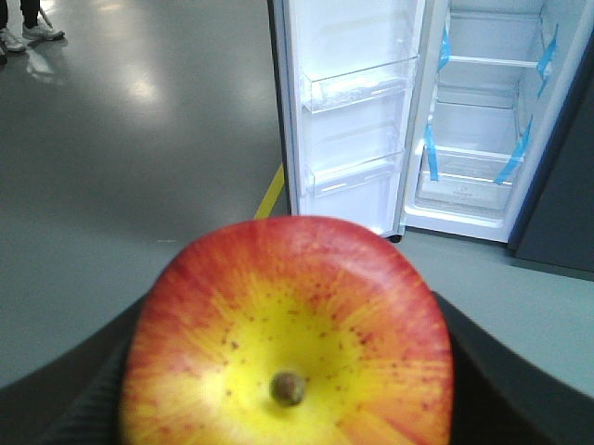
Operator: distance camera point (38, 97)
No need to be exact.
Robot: around 2.6 m
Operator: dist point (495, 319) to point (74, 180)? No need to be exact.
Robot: around 1.8 m
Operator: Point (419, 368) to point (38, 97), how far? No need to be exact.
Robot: around 3.0 m
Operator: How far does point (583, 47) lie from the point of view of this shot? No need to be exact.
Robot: around 1.1 m
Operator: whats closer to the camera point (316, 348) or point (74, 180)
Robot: point (316, 348)
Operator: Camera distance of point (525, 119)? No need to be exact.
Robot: around 1.5 m
